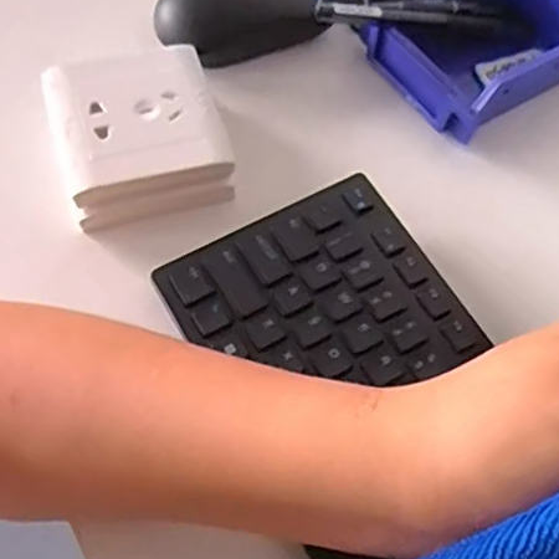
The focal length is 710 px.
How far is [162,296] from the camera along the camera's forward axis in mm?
353

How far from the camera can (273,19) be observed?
448 mm

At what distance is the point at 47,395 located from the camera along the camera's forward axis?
24.4cm

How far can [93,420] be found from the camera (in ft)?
0.782

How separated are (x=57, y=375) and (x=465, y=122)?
27.0cm

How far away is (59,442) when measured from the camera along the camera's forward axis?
0.785 ft

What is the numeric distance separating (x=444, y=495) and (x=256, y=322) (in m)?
0.162

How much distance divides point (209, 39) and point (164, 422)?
27.9 centimetres

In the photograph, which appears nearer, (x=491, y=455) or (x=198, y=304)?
(x=491, y=455)

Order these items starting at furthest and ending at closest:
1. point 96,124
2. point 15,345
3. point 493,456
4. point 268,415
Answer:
1. point 96,124
2. point 15,345
3. point 268,415
4. point 493,456

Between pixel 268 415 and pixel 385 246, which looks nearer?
pixel 268 415

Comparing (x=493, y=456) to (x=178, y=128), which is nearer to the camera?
(x=493, y=456)

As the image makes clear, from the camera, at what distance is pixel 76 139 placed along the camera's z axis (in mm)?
372

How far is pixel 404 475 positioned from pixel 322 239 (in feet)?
0.607

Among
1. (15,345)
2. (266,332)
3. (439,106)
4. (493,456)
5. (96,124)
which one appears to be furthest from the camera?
(439,106)

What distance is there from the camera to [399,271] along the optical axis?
1.173 feet

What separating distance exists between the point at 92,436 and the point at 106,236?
0.164 meters

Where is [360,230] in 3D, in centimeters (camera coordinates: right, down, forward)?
(4.1, -2.4, 36.9)

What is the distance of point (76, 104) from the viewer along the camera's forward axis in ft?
1.253

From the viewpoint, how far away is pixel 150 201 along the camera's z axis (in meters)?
0.376

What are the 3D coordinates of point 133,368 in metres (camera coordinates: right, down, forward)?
(-0.052, 0.032, 0.247)

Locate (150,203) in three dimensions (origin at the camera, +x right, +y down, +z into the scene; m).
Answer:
(-0.068, -0.039, 0.376)

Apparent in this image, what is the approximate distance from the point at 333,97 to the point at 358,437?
297mm
